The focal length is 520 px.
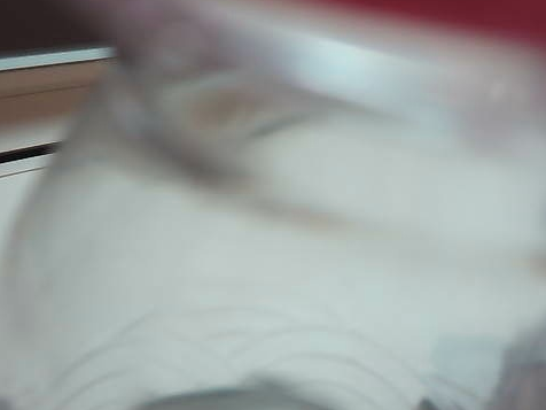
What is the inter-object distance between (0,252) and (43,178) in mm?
72

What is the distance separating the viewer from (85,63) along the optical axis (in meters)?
0.481

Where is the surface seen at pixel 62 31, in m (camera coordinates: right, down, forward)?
(-0.182, -0.150, 0.449)

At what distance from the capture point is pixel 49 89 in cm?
43.4

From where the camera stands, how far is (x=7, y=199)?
0.318 meters

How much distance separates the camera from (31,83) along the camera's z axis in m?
0.439

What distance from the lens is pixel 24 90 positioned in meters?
0.428

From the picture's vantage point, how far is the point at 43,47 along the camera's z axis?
1.473 feet

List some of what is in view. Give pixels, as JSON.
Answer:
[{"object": "bottle", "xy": [324, 215]}]

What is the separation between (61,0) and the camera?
0.432 metres

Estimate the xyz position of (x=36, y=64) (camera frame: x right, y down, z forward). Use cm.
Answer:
(-20.9, -12.4, 45.9)

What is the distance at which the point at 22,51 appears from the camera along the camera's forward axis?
0.440m
